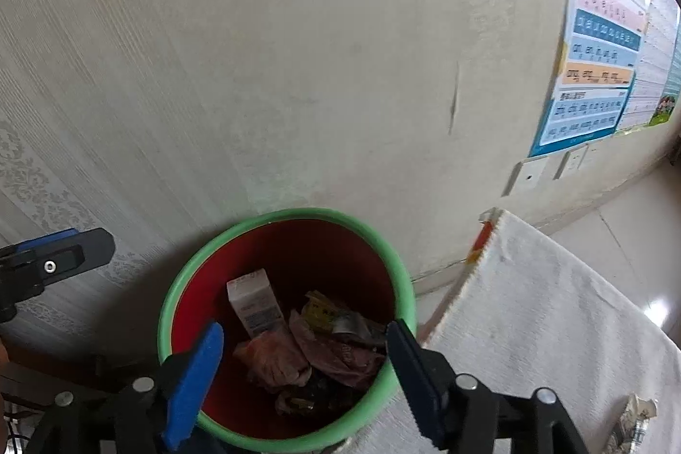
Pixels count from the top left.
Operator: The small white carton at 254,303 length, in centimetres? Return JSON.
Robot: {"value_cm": 7}
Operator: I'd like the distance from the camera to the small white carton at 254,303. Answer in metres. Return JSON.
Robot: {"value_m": 0.34}
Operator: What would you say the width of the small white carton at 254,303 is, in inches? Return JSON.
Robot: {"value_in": 2}
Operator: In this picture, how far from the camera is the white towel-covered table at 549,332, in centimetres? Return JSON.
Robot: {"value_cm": 21}
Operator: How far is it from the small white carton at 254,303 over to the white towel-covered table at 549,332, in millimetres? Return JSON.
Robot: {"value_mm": 328}
